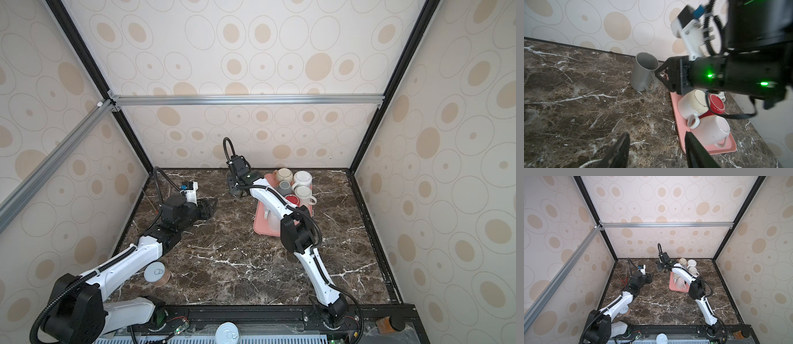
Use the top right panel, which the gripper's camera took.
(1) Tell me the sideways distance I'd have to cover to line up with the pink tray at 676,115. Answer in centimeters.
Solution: Close to 7.9 cm right.
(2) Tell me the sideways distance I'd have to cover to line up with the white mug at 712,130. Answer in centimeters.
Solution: Close to 16.8 cm right.
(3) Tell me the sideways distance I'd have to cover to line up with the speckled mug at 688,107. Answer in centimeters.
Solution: Close to 11.1 cm right.
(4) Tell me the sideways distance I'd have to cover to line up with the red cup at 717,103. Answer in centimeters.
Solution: Close to 23.5 cm right.
